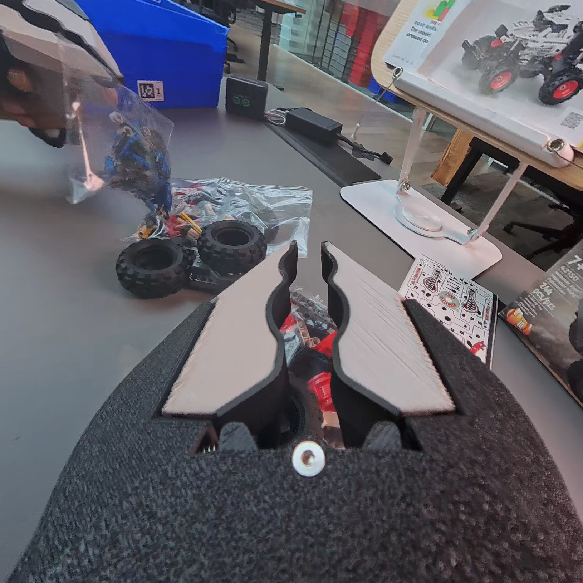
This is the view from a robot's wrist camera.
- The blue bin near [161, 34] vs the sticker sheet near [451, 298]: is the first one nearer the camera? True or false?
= false
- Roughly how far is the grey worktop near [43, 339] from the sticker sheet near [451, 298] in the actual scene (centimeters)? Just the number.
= 36.5
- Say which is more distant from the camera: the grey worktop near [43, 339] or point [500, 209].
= point [500, 209]
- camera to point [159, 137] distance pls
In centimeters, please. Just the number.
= 22.9
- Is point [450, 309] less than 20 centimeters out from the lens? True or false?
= false
